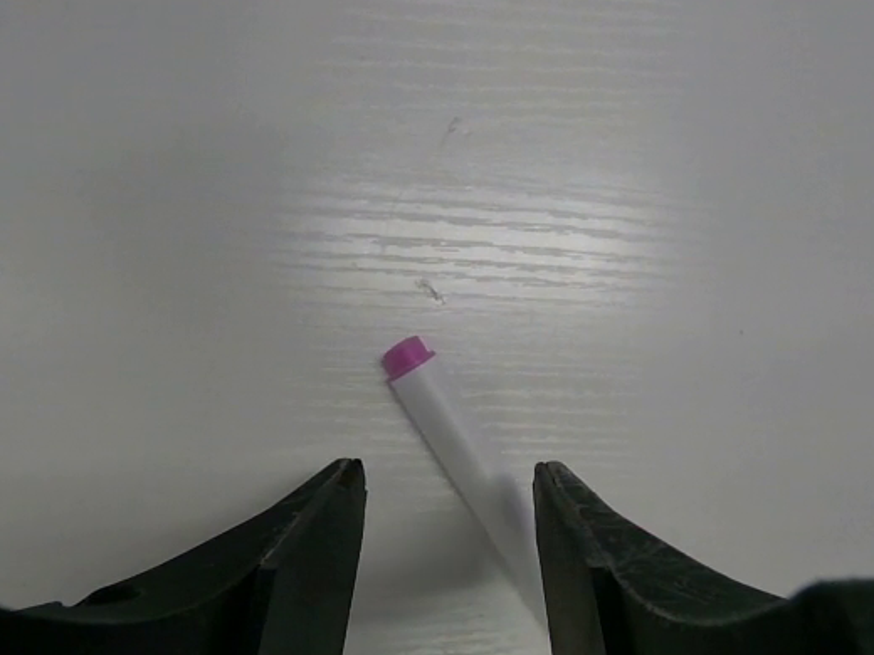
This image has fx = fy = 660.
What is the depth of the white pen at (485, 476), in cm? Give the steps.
Real size: about 1.3 cm
Endpoints: (458, 493), (504, 465)
Size in the image = sqrt((504 - 458)^2 + (493 - 465)^2) = 54 px
Distance = focal length * real size / size in the image = 660 * 1.3 / 54 = 15.9 cm
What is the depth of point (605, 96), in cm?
17.0
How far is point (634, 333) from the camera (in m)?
0.173
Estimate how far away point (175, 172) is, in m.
0.149
